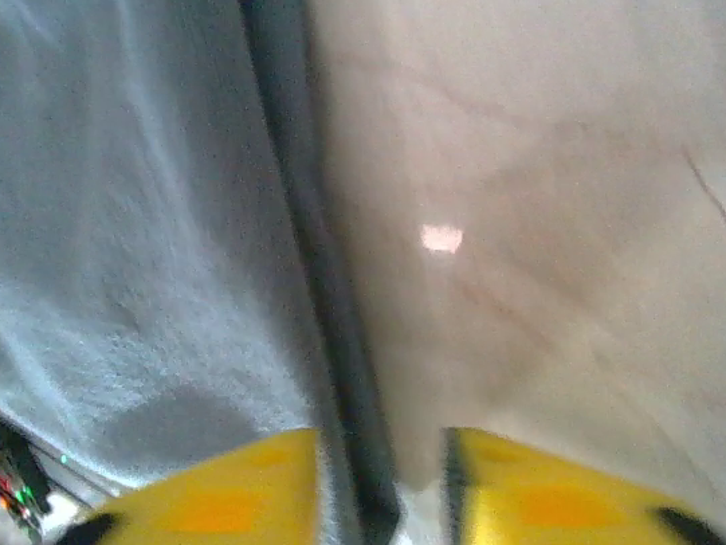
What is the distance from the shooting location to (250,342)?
12.0 centimetres

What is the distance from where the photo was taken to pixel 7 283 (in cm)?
18.4

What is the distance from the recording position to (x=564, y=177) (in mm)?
73

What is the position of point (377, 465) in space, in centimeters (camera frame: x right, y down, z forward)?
(0.3, 4.4, 12.2)

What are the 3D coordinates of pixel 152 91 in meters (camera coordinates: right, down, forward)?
(-0.040, -0.034, 0.100)

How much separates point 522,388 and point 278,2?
0.078 m

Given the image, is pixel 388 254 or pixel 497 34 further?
pixel 388 254

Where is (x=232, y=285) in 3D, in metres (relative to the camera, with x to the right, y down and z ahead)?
(-0.028, 0.003, 0.114)

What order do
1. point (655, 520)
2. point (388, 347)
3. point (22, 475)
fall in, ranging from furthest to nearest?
point (22, 475) → point (388, 347) → point (655, 520)

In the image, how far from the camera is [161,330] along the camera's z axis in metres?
0.142

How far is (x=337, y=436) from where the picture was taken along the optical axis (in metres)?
0.117

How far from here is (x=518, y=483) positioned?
0.072m

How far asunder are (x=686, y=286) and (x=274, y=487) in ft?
0.204

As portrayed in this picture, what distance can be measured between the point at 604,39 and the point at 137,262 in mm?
116

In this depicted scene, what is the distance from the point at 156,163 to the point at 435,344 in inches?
2.75

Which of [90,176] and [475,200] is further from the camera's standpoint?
[90,176]

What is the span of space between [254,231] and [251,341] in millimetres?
28

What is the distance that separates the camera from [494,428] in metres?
0.102

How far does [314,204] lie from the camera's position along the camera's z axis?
0.100 metres

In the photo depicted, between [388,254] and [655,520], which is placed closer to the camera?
[655,520]

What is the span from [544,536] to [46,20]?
0.142 metres

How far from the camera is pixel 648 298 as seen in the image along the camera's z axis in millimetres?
74

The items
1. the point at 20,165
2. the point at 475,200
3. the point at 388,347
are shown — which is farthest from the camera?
the point at 20,165
